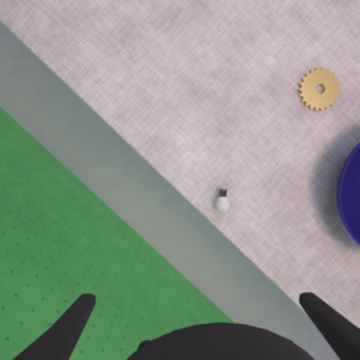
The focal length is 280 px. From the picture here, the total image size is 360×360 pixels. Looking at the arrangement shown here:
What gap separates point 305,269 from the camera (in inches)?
16.75

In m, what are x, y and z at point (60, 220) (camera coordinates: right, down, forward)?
(-0.313, 0.107, 0.742)

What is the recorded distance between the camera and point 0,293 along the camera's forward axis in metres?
0.426

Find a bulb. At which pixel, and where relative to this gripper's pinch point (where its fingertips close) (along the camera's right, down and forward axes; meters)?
(222, 201), offset (0.051, -0.026, 0.262)

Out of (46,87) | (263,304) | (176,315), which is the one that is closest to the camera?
(176,315)

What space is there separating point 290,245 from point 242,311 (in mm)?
898

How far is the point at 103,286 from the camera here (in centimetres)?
65.1

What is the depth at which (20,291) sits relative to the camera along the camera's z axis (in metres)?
0.457

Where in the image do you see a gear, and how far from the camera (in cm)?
(326, 86), 39.3 cm

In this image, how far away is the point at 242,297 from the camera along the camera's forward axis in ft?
3.881

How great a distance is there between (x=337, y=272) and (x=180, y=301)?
1.999 ft

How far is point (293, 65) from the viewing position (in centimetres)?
39.6

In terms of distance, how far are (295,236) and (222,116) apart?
0.208 meters

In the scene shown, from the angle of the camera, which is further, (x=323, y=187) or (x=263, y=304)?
(x=263, y=304)

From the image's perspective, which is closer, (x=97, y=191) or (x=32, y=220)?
(x=32, y=220)

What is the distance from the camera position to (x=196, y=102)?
397mm

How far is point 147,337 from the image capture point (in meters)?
0.627

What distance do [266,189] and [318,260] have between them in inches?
5.29

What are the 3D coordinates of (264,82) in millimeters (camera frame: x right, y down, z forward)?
(119, -138, 397)
